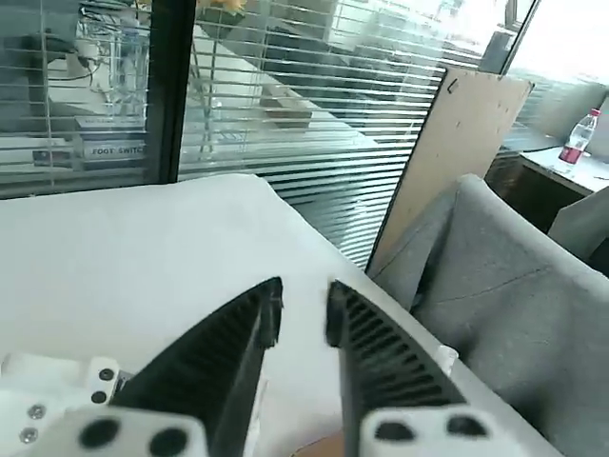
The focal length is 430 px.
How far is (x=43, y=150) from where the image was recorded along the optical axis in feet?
2.287

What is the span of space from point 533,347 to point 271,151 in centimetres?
70.8

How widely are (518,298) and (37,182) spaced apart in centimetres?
74.1

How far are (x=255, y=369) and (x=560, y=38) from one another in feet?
6.026

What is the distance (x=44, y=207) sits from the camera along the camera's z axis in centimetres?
59.5

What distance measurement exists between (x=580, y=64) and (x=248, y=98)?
153.7 centimetres

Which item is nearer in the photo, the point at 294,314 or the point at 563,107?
the point at 294,314

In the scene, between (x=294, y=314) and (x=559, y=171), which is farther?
(x=559, y=171)

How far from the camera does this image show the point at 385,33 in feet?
3.445

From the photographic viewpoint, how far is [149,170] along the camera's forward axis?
32.41 inches

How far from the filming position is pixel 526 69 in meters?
1.524

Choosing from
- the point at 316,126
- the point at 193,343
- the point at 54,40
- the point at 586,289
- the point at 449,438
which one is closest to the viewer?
the point at 449,438

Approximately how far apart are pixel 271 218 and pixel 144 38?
0.357m

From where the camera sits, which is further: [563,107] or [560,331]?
[563,107]

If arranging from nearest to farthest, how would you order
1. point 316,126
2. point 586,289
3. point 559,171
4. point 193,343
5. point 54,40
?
1. point 193,343
2. point 586,289
3. point 54,40
4. point 316,126
5. point 559,171

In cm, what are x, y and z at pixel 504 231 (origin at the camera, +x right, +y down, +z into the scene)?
(22.1, 0.3, 49.5)

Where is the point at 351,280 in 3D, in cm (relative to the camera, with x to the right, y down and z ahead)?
(5.7, 7.7, 63.8)

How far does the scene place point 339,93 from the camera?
106.0 cm

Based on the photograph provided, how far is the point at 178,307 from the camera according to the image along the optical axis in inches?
20.14

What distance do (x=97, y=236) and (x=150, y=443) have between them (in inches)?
22.41

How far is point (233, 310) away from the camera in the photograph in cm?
11.5

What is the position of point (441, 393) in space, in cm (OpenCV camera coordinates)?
(2.5, 3.2, 8.4)

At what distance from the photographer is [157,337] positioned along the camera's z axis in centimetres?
47.1
